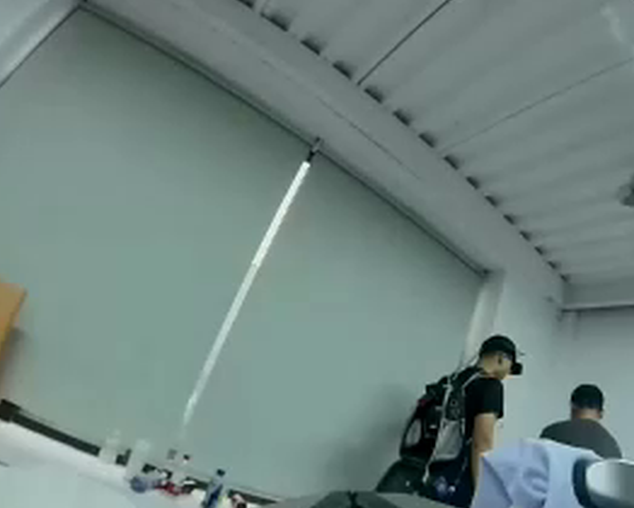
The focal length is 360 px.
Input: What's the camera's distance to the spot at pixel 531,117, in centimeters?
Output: Depth: 203.6 cm.
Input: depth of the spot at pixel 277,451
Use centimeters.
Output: 197.4 cm, roughly.
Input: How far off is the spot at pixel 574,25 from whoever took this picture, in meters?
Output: It's roughly 1.448 m from the lens.
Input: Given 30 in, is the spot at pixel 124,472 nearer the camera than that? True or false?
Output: False
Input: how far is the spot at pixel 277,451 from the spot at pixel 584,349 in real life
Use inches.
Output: It's about 120.0 in.
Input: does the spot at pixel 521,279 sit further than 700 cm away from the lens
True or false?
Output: False
